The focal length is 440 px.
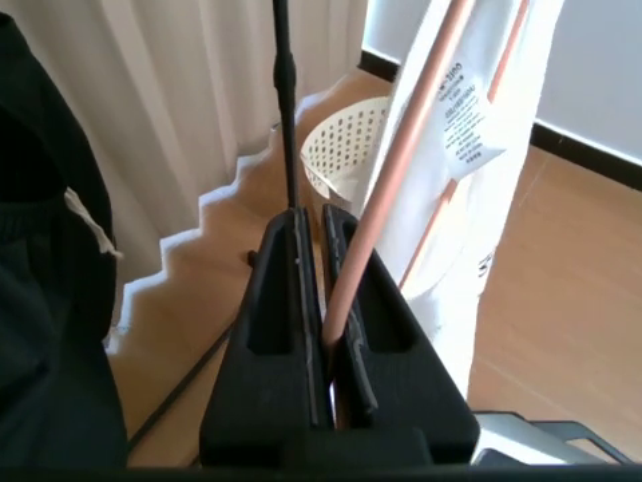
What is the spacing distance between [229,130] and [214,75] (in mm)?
211

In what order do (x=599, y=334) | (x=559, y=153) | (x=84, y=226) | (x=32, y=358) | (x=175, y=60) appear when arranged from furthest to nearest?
(x=559, y=153) → (x=599, y=334) → (x=175, y=60) → (x=84, y=226) → (x=32, y=358)

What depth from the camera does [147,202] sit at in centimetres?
119.0

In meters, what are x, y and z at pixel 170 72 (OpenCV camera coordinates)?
(-0.361, -0.403, 1.008)

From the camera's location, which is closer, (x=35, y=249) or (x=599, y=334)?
(x=35, y=249)

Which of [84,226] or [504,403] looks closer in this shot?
[84,226]

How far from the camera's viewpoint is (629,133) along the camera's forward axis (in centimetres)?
139.8

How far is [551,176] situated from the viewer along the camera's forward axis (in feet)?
5.112

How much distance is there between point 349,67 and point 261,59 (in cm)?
57.5

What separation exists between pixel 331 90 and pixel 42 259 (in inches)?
60.48

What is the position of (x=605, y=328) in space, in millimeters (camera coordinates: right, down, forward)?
(784, 244, 1277)

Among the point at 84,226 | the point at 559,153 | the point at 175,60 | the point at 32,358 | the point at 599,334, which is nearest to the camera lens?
the point at 32,358

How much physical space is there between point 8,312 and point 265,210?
47.43 inches

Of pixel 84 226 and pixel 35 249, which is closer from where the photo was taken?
pixel 35 249

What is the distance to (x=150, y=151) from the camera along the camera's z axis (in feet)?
3.412

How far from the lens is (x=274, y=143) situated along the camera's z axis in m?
1.580

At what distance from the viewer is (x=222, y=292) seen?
4.363ft

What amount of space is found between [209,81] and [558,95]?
1.083 metres

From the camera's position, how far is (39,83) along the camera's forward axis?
0.417 m

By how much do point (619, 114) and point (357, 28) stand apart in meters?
0.880

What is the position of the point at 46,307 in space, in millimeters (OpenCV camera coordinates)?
(-226, 54, 336)

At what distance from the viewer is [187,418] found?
1139 mm

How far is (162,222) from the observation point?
4.257 ft
